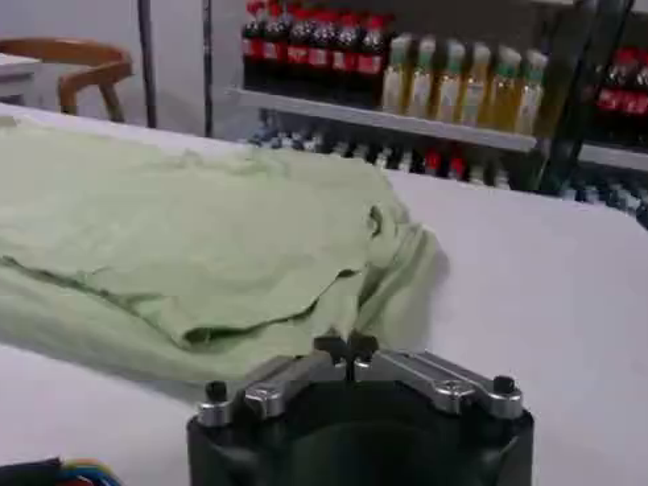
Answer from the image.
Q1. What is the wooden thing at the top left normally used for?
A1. Sitting on

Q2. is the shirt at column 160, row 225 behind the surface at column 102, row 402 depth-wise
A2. yes

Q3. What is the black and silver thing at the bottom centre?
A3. It is a robotic gripper with two metal fingers.

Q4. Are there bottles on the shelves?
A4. Yes, several bottles

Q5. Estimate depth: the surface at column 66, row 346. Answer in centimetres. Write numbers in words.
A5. twenty-five centimetres

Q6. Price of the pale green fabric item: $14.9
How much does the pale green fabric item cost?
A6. The pale green fabric item costs $14.9.

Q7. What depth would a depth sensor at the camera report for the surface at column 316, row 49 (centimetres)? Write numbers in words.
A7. one hundred twenty-two centimetres

